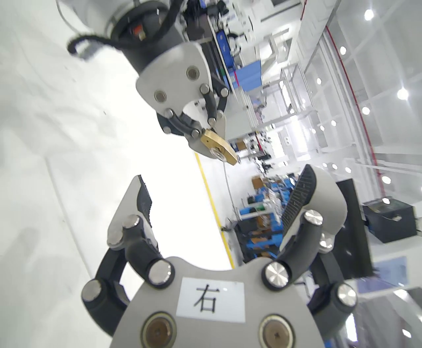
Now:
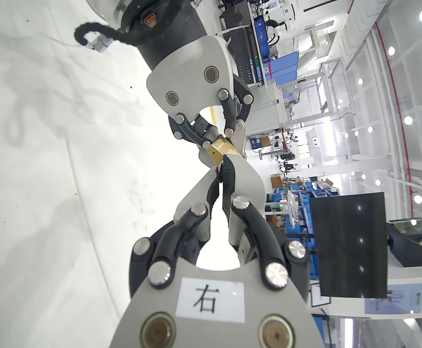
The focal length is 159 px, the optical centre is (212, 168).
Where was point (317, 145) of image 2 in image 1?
[289, 143]
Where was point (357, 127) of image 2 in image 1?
[322, 122]
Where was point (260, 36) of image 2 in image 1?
[223, 48]
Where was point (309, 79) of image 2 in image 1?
[273, 84]
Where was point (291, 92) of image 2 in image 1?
[258, 98]
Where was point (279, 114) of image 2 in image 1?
[250, 119]
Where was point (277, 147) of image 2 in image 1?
[253, 149]
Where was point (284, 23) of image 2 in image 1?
[243, 34]
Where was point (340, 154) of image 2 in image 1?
[310, 149]
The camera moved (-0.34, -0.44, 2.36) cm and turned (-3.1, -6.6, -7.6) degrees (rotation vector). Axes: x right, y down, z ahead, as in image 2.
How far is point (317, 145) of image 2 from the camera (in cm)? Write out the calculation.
Same point in image 1: (289, 143)
Lens distortion: small
With the camera's turn undone = (289, 143) rotated by (3.1, 6.6, 7.6) degrees = (317, 145)
Parallax in x = 317 - 317 = 0 px, too small to triangulate
Estimated depth ≈ 580.9 cm
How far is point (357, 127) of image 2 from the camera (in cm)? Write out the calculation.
Same point in image 1: (322, 122)
Lens distortion: too large to triangulate
Estimated depth ≈ 544.8 cm
